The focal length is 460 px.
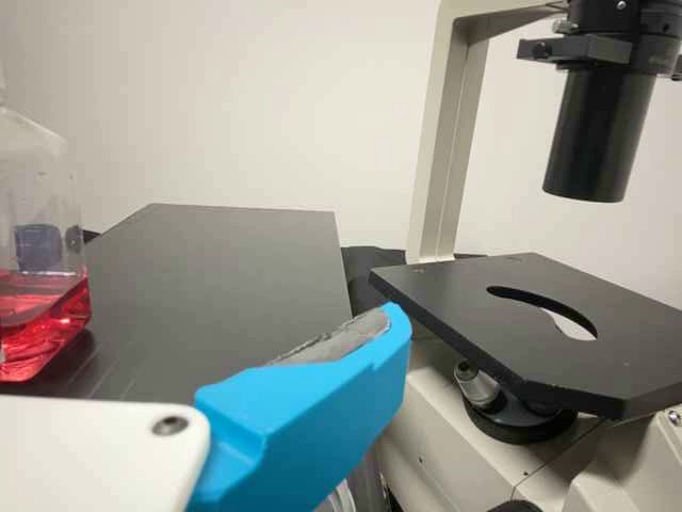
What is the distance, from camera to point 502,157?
1147 millimetres

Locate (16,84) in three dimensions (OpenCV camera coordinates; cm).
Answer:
(-71.9, -37.7, 103.8)

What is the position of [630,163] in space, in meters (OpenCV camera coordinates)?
(0.168, -0.053, 0.273)

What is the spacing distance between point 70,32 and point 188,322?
986 millimetres

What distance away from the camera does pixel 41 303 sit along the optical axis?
254 millimetres

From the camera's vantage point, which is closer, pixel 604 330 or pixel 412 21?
pixel 604 330

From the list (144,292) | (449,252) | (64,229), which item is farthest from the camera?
(449,252)

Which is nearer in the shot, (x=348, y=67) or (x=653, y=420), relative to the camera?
(x=653, y=420)

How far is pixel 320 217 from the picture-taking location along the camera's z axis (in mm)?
640

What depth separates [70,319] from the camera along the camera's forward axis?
28.3cm

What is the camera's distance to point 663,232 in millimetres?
1223

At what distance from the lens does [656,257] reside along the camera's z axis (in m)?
1.244

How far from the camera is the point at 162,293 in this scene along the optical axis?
36.8 cm

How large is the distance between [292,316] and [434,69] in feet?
0.786

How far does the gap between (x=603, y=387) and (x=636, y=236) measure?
46.73 inches

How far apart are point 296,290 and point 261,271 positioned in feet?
0.180

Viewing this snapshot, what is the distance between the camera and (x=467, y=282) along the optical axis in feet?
1.184

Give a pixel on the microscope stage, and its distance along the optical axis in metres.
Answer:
(533,320), 0.300 metres
